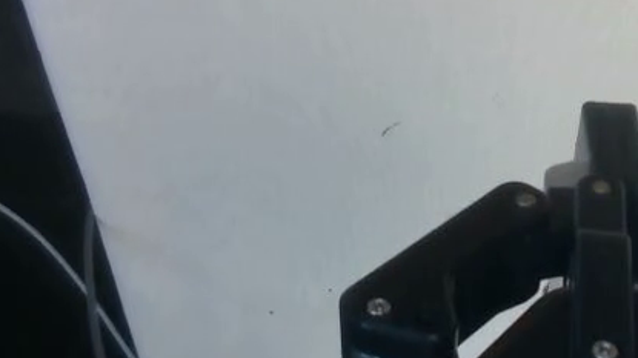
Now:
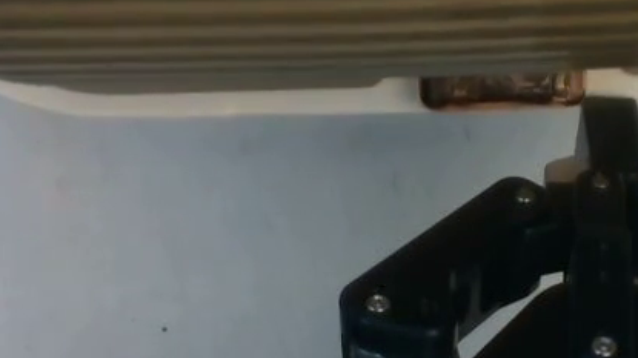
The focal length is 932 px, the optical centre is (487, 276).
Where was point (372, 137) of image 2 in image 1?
out of view
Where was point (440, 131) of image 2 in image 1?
out of view
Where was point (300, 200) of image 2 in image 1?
out of view
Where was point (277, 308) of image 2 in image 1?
out of view
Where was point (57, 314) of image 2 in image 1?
out of view
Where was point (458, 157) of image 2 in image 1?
out of view
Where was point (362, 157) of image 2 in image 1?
out of view
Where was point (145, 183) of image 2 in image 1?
out of view
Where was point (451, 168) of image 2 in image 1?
out of view
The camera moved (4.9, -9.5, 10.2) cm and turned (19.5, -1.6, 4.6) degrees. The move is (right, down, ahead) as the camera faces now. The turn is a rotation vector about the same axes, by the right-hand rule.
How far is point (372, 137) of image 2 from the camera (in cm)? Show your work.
Same point in image 1: out of view, so can't triangulate
Estimated depth ≈ 39.9 cm
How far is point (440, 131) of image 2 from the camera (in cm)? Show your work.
Same point in image 1: out of view, so can't triangulate
Estimated depth ≈ 39.6 cm
